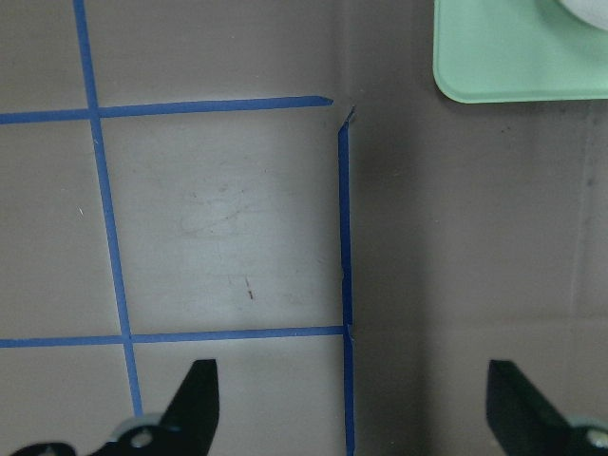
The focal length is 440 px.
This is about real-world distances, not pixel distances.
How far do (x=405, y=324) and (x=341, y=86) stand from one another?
0.842ft

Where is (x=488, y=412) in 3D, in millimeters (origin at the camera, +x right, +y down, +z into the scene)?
(53, 55, 132)

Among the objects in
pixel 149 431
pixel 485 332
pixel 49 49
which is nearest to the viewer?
pixel 149 431

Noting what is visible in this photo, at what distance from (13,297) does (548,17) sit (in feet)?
1.99

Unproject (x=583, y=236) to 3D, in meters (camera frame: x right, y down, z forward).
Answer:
(0.282, 0.009, 0.459)

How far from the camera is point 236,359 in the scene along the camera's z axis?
491 millimetres

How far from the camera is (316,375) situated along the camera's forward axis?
495 mm

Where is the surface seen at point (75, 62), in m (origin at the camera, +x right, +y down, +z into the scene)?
(-0.224, -0.157, 0.420)

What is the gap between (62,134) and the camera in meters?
0.44

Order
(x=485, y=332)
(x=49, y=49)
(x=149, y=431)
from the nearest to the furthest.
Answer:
(x=149, y=431) → (x=49, y=49) → (x=485, y=332)

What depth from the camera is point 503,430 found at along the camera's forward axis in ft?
0.40

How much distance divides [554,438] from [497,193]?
0.38 metres

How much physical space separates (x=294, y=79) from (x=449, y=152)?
6.64 inches

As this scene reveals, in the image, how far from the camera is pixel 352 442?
51.4 cm

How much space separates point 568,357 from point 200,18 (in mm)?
520

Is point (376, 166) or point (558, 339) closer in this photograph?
point (376, 166)

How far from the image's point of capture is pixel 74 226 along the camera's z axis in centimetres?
45.7

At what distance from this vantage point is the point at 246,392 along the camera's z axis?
0.50m

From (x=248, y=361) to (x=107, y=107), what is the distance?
0.984 ft

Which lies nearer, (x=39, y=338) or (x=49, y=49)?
(x=49, y=49)

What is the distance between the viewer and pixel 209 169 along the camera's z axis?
0.44m

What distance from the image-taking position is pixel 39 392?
0.50 m

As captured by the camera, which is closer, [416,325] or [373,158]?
[373,158]
